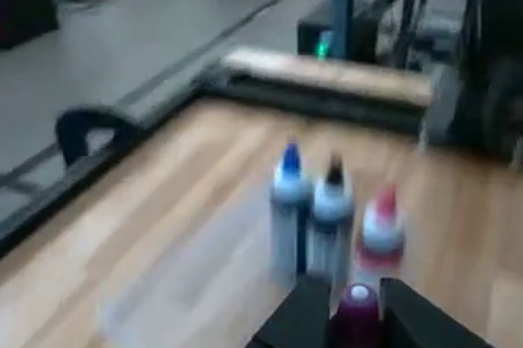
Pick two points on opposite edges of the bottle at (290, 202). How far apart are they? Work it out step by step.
Real size ≈ 11.7 cm
Opposite edges: (290, 144), (290, 277)
Apparent size = 277 - 144 = 133 px
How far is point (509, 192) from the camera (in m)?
0.582
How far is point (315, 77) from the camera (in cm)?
78.8
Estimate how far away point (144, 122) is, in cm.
65.8
